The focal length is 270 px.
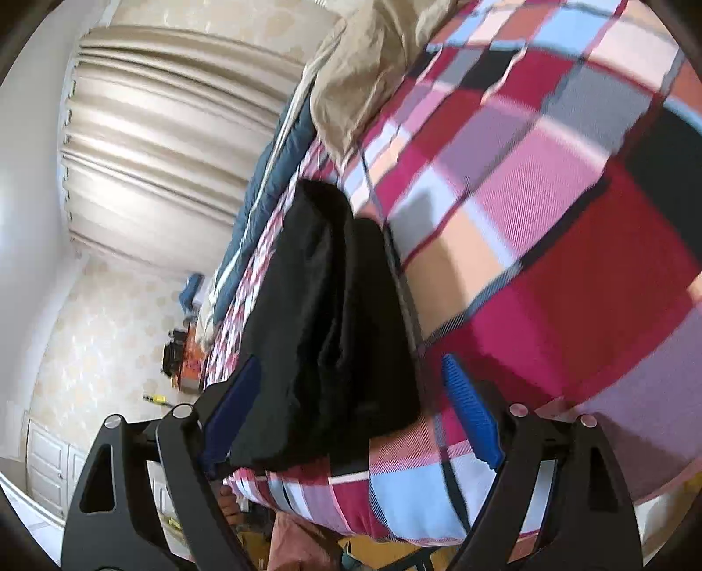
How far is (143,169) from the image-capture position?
1.38 m

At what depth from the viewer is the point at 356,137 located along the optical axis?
1.300 ft

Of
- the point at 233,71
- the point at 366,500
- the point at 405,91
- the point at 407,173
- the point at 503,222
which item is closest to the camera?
the point at 503,222

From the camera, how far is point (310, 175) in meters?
0.65

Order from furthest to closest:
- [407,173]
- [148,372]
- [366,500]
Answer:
[148,372] > [407,173] > [366,500]

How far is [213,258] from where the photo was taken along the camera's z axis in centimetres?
205.6

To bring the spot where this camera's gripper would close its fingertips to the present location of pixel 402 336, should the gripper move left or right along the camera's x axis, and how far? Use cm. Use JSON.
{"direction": "right", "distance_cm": 2.9}

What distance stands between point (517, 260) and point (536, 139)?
0.07 metres

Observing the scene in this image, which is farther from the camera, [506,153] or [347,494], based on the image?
[347,494]

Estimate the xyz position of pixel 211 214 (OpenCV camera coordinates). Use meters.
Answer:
(-1.009, -0.502, 1.720)

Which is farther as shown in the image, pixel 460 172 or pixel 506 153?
pixel 460 172

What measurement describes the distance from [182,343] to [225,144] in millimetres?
1678

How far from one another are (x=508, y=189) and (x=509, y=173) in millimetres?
11

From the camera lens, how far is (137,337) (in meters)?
1.96

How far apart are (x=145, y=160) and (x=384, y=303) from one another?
6.844 feet

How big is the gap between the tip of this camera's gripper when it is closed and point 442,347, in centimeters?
4.7

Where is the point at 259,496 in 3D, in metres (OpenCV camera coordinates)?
(-0.156, 0.363, 0.334)

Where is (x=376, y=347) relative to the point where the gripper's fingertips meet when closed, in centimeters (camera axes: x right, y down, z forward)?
(1.2, -0.2, 1.4)

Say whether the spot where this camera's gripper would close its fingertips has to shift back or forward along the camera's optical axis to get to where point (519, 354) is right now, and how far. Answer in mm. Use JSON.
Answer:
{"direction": "back", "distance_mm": 36}

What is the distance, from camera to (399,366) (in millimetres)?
141

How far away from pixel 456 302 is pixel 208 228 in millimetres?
2065

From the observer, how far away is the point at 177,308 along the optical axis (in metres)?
2.37

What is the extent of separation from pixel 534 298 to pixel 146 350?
2806mm

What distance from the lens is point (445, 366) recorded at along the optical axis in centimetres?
10.8

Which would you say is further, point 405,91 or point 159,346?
point 159,346

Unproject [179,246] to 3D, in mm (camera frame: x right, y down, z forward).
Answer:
(-1427, -313, 1911)

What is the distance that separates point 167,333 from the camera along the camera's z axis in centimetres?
217.8
